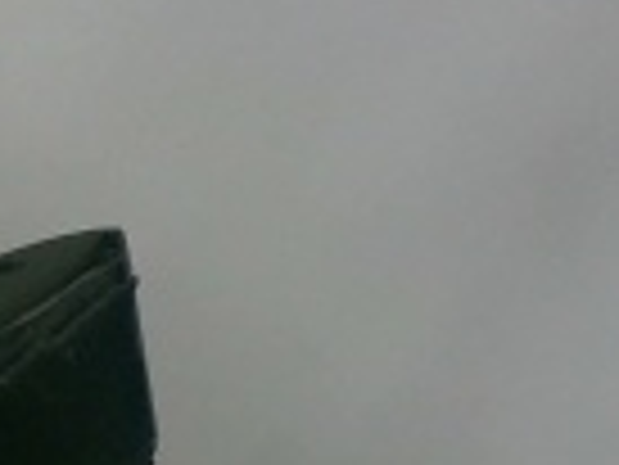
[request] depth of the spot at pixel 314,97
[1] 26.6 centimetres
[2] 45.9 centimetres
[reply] 1
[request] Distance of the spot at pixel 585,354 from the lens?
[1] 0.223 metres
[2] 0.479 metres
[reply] 1
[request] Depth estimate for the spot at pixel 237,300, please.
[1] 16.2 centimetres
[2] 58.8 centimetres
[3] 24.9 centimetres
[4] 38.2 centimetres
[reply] 3
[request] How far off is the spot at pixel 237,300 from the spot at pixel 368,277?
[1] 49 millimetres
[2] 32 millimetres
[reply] 2
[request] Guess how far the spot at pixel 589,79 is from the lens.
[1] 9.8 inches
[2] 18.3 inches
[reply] 1
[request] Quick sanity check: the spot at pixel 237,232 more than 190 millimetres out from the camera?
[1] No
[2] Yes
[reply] 2
